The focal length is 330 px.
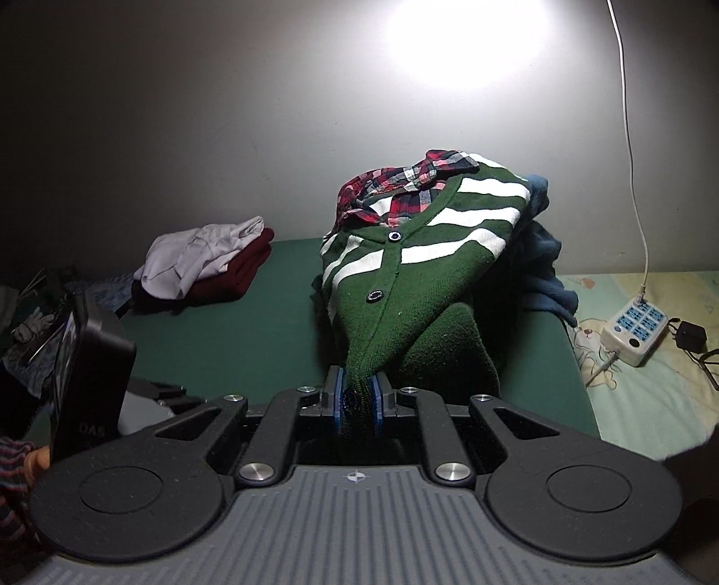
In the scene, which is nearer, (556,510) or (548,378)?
(556,510)

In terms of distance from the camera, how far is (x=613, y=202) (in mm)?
544

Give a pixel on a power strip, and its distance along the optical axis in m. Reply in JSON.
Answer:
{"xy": [634, 330], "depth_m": 0.434}

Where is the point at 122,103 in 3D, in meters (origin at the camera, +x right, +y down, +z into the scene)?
(-0.603, -0.485, 0.601)

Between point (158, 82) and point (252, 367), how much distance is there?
2.284ft

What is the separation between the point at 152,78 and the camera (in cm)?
56.5

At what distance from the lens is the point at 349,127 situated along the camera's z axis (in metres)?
0.596

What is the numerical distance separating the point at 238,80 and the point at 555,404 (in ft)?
2.503

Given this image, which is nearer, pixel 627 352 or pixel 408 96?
pixel 627 352

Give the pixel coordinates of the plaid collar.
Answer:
(403, 182)

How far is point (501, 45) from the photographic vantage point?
1.452 feet

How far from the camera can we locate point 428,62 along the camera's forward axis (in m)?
0.496

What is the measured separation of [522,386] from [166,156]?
84.5cm

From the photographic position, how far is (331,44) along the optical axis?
1.661ft

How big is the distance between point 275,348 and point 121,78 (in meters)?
0.794

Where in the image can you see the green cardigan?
[407, 287]

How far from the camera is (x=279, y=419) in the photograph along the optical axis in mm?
79

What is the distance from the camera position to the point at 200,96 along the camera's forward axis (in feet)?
1.937

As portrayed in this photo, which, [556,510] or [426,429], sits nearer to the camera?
[556,510]

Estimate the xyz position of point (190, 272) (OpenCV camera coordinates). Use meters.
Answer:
(-0.290, -0.036, 0.532)
